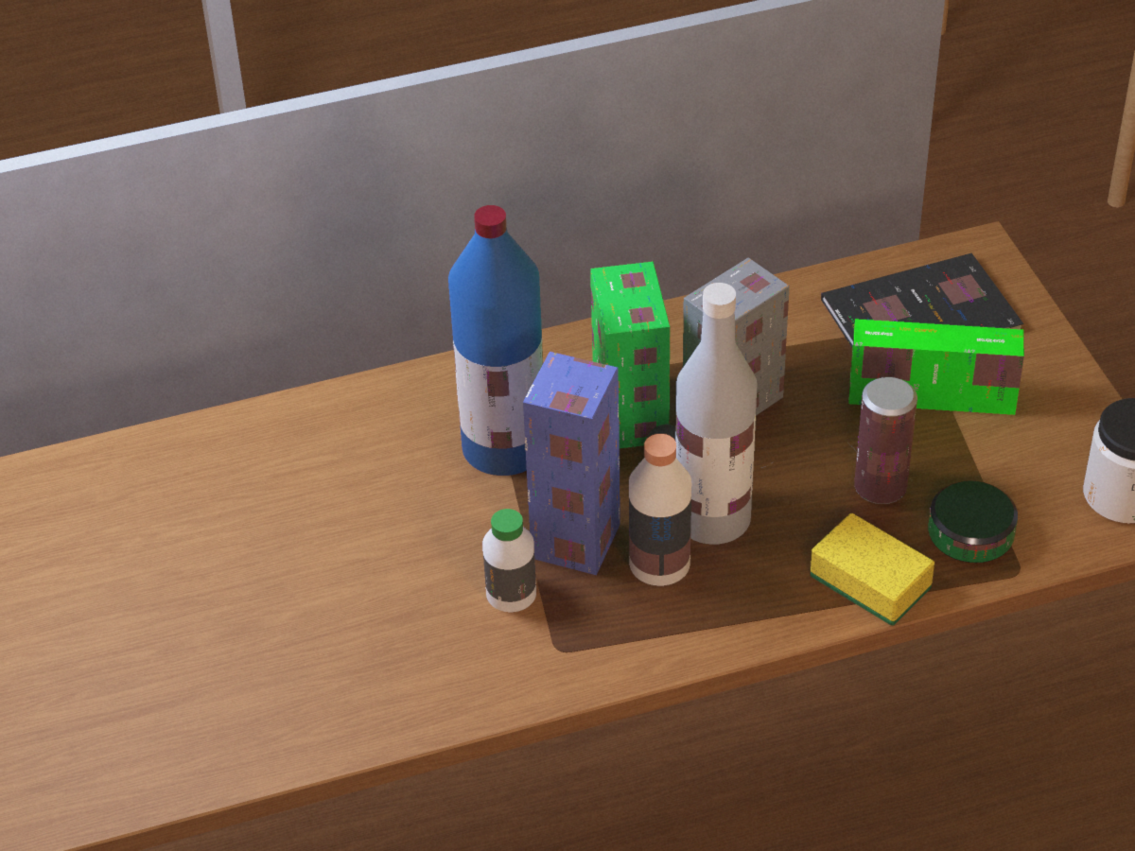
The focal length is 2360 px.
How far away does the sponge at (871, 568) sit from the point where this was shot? 2.26 metres
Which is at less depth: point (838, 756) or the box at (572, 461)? the box at (572, 461)
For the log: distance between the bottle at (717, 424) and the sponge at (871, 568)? 0.21 metres
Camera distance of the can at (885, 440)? 2.30 metres
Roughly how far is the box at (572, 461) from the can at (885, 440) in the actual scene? 0.32 metres
